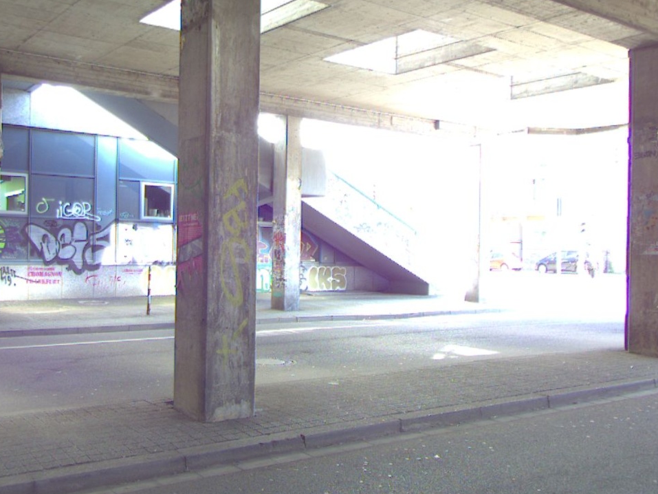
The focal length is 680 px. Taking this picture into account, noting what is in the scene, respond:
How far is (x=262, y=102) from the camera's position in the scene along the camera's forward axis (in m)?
15.5

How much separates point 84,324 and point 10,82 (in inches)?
267

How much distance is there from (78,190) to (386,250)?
9.31 m

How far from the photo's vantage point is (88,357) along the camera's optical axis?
8.26m

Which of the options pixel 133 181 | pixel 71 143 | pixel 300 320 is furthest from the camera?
pixel 133 181

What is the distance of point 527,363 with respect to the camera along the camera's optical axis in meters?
8.44

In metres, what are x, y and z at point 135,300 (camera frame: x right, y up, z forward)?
(-4.64, -1.23, 15.72)

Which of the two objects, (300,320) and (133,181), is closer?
(300,320)

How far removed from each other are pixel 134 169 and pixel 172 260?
12.7m

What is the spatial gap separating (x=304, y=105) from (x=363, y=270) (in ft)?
25.6

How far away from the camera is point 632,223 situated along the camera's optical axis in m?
10.1

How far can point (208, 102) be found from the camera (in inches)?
202

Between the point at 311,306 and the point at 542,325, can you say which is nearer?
the point at 542,325

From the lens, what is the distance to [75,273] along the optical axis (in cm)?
1623

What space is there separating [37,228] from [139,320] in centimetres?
511

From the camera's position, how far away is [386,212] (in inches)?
928

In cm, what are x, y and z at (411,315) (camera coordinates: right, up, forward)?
(176, -147, 1565)

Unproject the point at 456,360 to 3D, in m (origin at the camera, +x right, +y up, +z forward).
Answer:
(1.47, -1.30, 8.53)

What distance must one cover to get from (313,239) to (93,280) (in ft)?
24.2

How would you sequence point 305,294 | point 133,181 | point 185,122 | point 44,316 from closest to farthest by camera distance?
point 185,122 < point 44,316 < point 133,181 < point 305,294

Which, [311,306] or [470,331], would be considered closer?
[470,331]

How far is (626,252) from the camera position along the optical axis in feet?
33.4

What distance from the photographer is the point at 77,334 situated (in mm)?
10626
